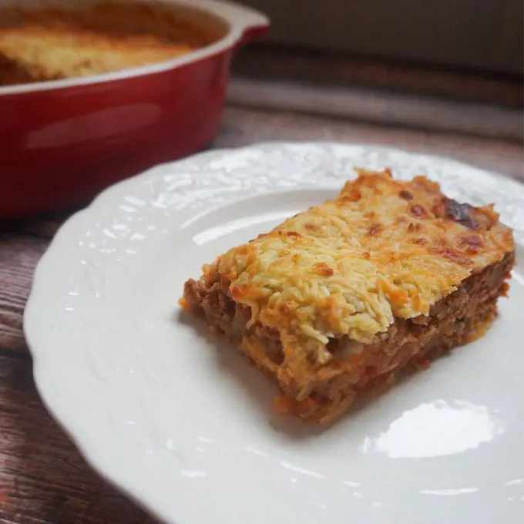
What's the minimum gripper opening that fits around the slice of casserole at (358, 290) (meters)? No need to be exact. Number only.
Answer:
0.07
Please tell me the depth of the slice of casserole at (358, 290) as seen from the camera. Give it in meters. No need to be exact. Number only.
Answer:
0.36
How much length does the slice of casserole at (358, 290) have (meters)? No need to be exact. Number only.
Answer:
0.12
